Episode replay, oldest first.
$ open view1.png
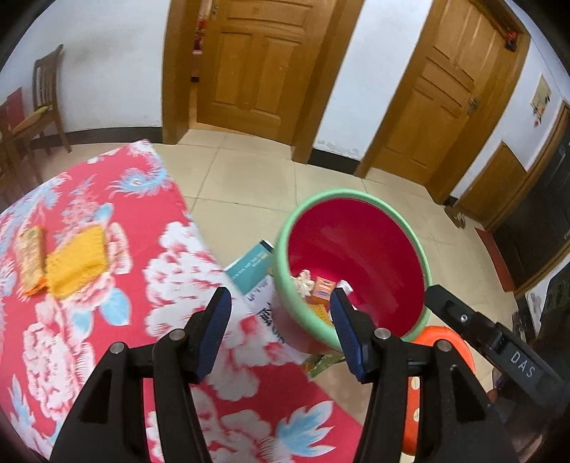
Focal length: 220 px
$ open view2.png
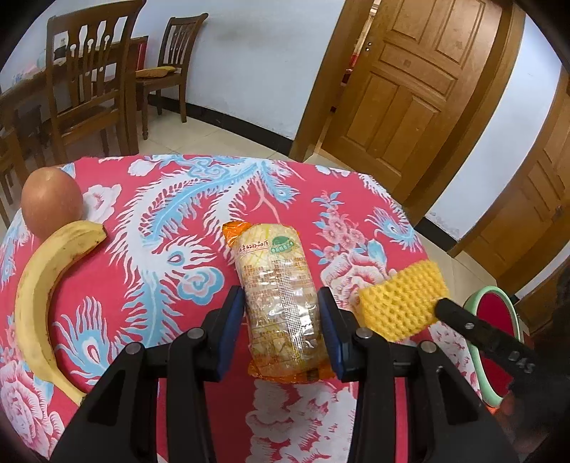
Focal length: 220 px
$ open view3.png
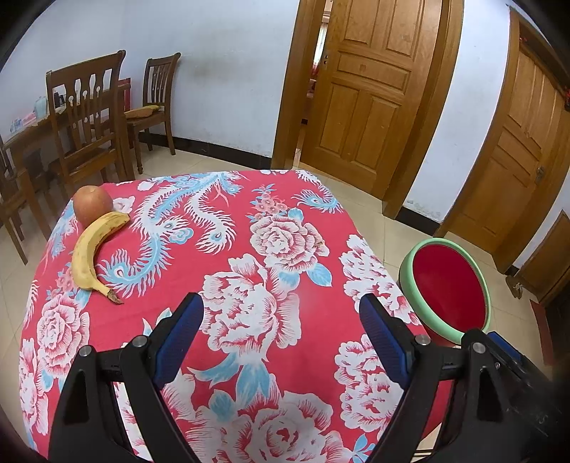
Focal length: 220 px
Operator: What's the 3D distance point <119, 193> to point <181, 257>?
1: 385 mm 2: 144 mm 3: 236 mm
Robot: 3
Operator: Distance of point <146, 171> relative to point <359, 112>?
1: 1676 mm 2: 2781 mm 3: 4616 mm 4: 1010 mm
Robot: 1
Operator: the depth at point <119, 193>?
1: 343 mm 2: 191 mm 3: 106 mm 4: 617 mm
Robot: 1
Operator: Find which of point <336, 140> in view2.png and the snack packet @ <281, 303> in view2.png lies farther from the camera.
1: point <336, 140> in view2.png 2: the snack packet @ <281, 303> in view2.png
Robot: 1
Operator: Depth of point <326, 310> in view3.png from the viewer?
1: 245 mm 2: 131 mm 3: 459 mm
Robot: 1
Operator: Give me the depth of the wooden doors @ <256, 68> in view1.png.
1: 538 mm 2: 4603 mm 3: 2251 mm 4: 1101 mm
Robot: 4
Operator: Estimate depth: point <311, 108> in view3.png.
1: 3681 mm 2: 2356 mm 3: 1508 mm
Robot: 3
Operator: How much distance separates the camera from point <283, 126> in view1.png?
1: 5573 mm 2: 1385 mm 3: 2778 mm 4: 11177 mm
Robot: 2
